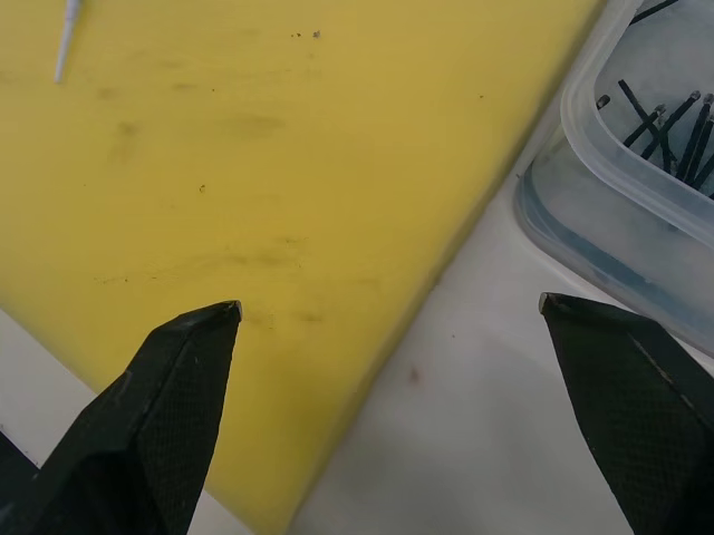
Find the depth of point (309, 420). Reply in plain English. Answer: The picture puts point (309, 420) at a depth of 0.130 m.
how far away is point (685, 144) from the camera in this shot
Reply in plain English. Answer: From the viewpoint of this photo, point (685, 144) is 0.179 m away.
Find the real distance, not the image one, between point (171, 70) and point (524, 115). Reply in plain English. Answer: The straight-line distance between point (171, 70) and point (524, 115) is 0.147 m.
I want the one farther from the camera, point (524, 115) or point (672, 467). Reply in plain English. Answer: Measured from the camera, the farther of point (524, 115) and point (672, 467) is point (524, 115).
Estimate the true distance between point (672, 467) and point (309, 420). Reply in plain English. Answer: Measured point to point, point (672, 467) and point (309, 420) are 0.093 m apart.
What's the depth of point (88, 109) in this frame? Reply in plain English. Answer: Point (88, 109) is at a depth of 0.162 m.
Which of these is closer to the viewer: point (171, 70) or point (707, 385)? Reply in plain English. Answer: In the comparison between point (171, 70) and point (707, 385), the closer to the camera is point (707, 385).
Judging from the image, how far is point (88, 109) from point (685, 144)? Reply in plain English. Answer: From point (88, 109) to point (685, 144) it is 0.240 m.
